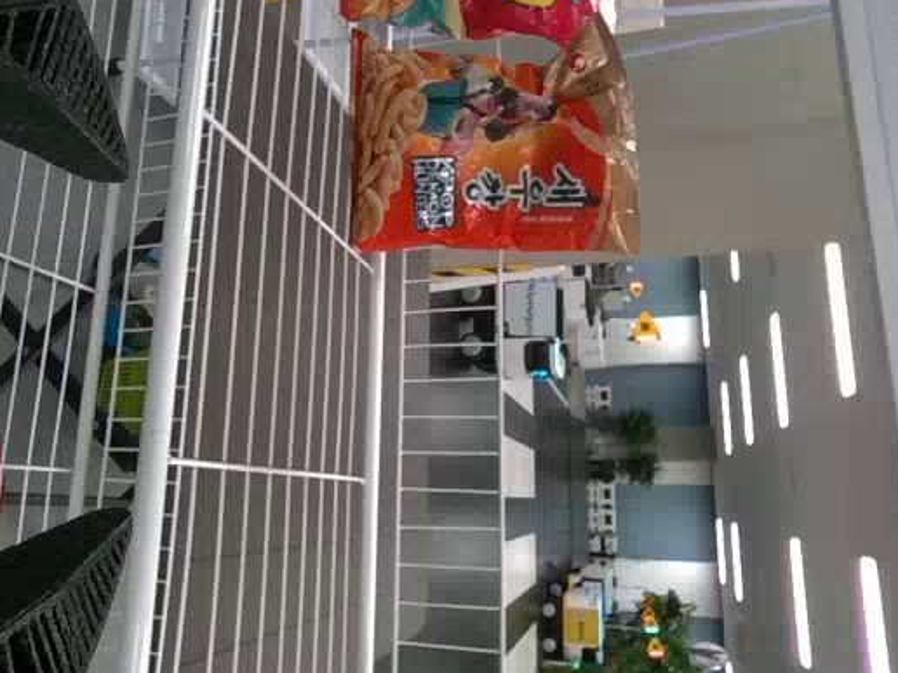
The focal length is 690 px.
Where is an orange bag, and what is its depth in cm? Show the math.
Pixel: (481, 153)
Endpoints: (354, 132), (634, 134)
Apparent size = √((634 - 354)² + (134 - 132)²) = 280 px
Physical size ≈ 19.4 cm
Depth = focal length · physical size / apparent size = 690 · 19.4 / 280 = 47.8 cm
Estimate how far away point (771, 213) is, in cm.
181.6
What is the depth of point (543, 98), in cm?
47.4
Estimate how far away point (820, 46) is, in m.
1.448
